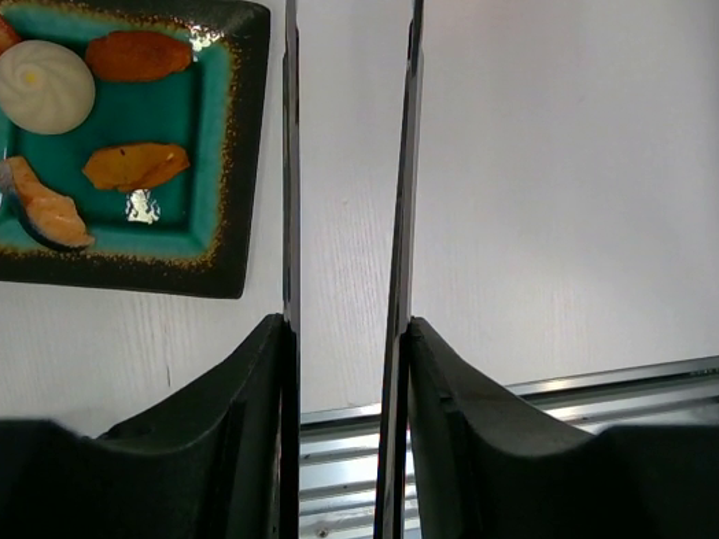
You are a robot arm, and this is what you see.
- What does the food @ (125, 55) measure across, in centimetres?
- 3 centimetres
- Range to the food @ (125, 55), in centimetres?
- 35 centimetres
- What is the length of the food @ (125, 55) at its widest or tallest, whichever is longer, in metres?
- 0.07 metres
